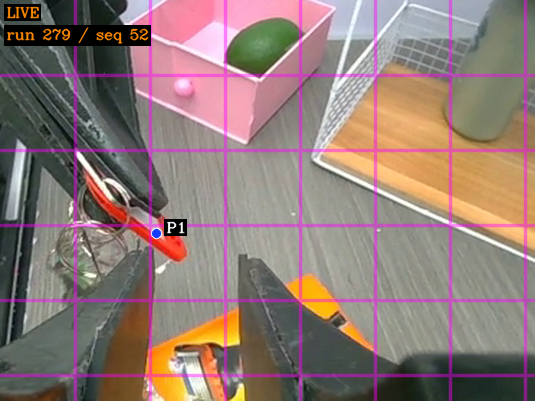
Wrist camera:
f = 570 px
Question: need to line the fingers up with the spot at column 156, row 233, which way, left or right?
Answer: Left for the spot at column 156, row 233.

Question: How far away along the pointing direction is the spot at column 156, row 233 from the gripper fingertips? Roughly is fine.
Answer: Close to 2 cm.

